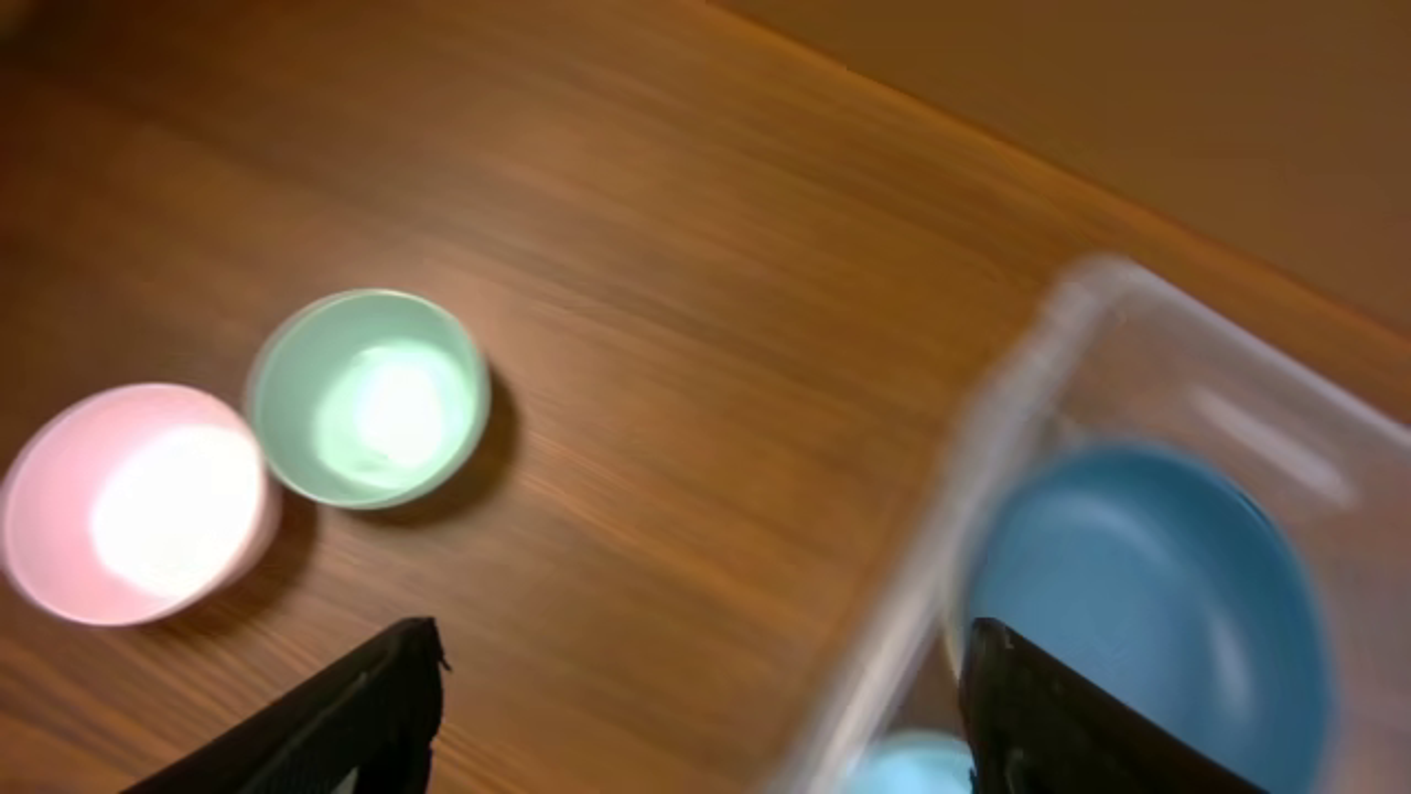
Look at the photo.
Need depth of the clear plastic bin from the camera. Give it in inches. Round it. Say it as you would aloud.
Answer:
Nineteen inches.
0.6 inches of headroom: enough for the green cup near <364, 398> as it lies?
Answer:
Nope.
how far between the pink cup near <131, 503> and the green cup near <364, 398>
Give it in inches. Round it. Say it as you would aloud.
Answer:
Five inches.
